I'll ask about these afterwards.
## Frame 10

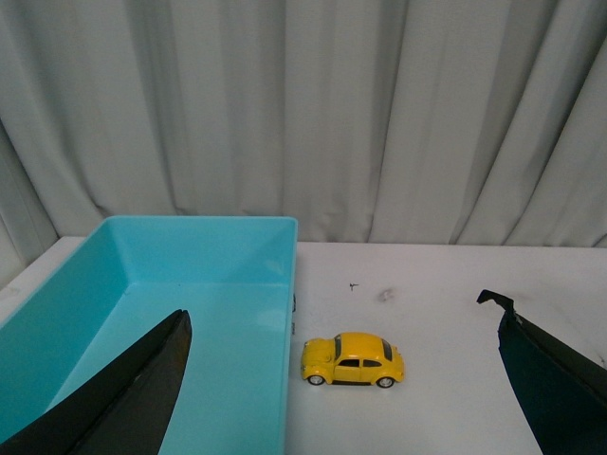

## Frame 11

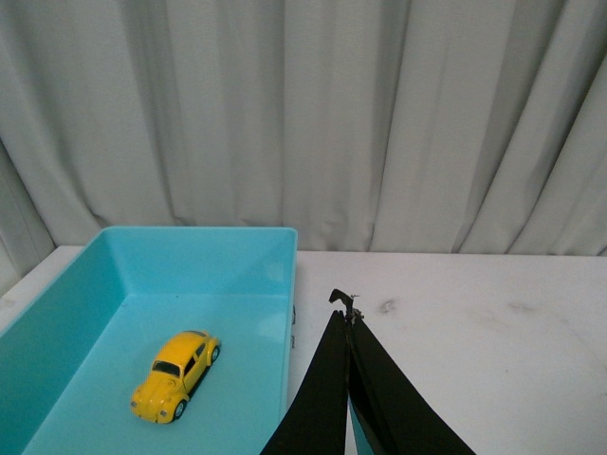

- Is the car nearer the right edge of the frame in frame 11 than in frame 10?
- No
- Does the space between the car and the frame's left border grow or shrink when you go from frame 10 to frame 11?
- Shrink
